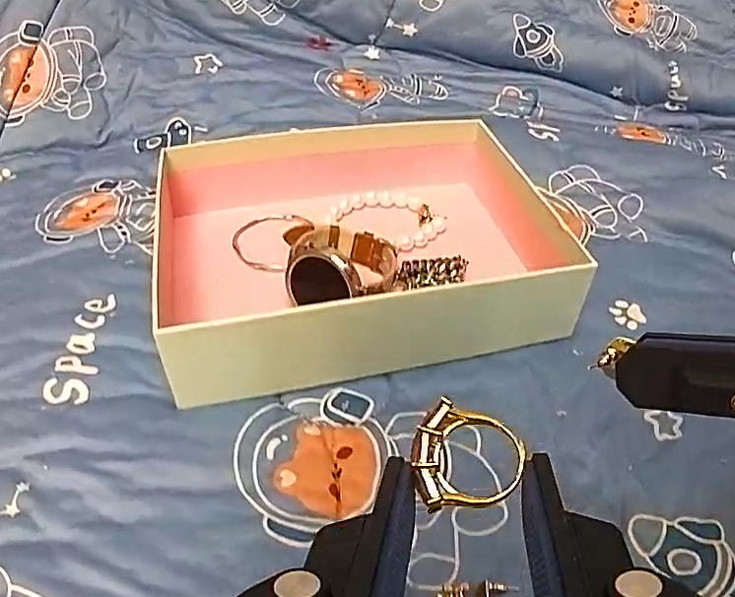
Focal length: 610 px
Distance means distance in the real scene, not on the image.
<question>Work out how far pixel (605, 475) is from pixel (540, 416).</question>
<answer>4.0 centimetres.</answer>
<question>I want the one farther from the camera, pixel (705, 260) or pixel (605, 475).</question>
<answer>Pixel (705, 260).</answer>
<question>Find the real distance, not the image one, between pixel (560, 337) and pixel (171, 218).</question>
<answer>23.1 centimetres.</answer>
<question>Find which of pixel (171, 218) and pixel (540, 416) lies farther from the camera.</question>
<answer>Pixel (171, 218).</answer>
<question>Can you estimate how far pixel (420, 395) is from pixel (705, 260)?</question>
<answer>22.1 centimetres.</answer>
